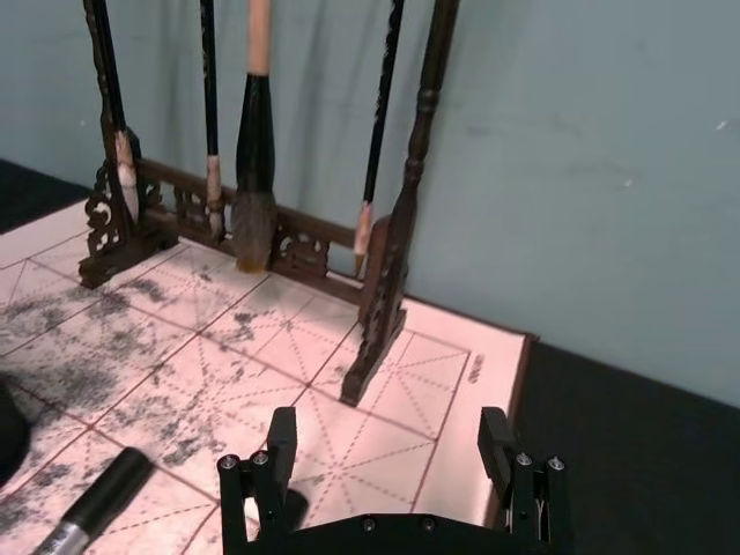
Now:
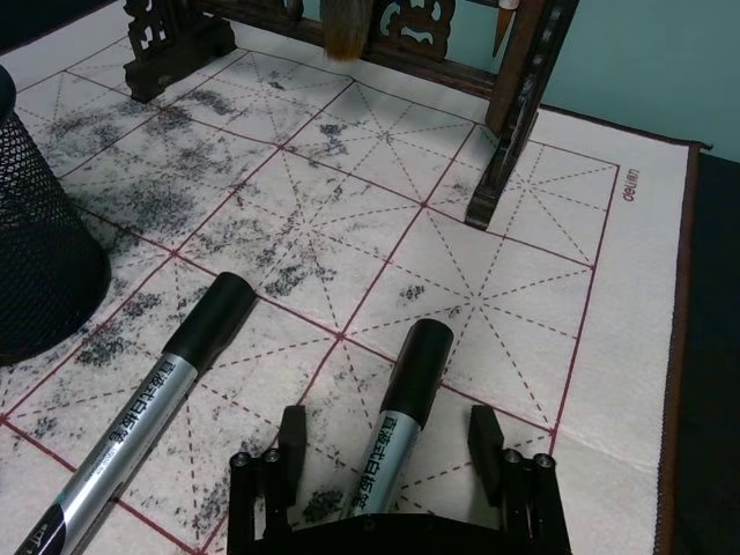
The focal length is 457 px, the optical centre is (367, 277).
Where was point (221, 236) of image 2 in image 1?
[134, 411]
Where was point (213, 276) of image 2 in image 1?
[120, 449]
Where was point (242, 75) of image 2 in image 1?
[179, 267]
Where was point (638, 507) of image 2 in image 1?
out of view
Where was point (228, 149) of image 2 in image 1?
[155, 333]
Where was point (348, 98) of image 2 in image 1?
[263, 290]
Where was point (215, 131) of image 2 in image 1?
[147, 316]
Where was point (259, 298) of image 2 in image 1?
[156, 468]
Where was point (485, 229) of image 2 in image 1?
[355, 406]
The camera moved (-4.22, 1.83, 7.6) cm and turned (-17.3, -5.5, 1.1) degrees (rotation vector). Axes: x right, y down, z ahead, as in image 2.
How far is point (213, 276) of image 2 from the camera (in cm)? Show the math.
Match in image 1: (120, 449)
Lens distortion: small
Corrected for the turn = (120, 449) rotated by (17.3, 5.5, -1.1) degrees = (189, 303)
Disparity in y = 303 − 276 = 27 px
Pixels from centre = 303 − 277 = 26 px
Depth = (focal length × move down − pixels from centre × move ahead) ÷ disparity = (457 × 1.83 − 26 × 7.6) ÷ 27 = (836.31 − 197.6) ÷ 27 = 638.71 ÷ 27 = 23.7 cm
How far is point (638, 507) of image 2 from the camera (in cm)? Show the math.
Match in image 1: out of view, so can't triangulate
Depth ≈ 16.8 cm
